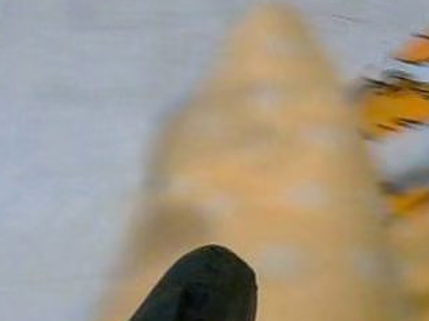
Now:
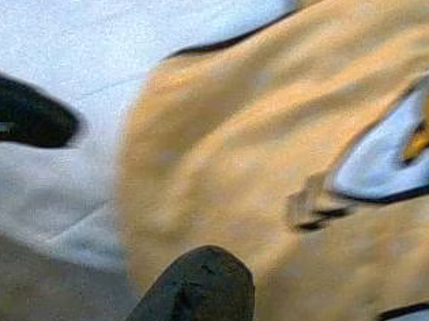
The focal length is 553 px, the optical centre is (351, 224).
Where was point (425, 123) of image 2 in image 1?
out of view
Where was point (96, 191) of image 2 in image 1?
out of view
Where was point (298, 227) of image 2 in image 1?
out of view
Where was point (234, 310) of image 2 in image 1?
on the gripper
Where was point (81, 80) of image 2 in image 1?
out of view
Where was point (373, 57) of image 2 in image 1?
out of view
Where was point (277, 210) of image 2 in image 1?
out of view
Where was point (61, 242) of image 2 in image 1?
out of view
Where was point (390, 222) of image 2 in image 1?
out of view
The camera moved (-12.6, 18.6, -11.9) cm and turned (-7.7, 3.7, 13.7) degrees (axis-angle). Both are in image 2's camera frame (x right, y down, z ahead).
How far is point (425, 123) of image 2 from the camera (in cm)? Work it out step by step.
Match in image 1: out of view, so can't triangulate
Depth ≈ 33.6 cm
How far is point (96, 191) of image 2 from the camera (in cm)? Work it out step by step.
Match in image 1: out of view, so can't triangulate
Depth ≈ 45.4 cm
